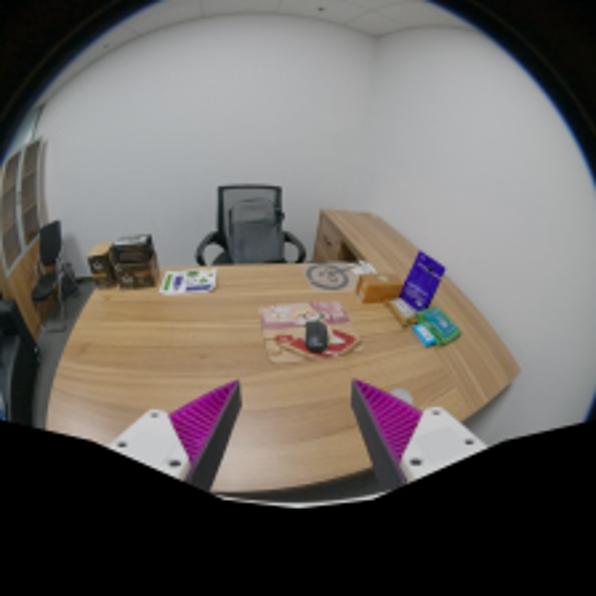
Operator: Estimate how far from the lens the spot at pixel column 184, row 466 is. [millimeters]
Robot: It's 60 millimeters away.
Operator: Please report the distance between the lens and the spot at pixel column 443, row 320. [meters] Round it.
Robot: 0.70 meters from the camera.
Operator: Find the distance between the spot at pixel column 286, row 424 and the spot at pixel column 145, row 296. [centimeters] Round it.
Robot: Around 59 centimeters.
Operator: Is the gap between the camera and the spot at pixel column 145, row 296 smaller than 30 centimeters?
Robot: no
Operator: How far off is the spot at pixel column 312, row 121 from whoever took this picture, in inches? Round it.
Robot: I'd estimate 55 inches.
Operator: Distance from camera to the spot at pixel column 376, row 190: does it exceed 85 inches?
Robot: no
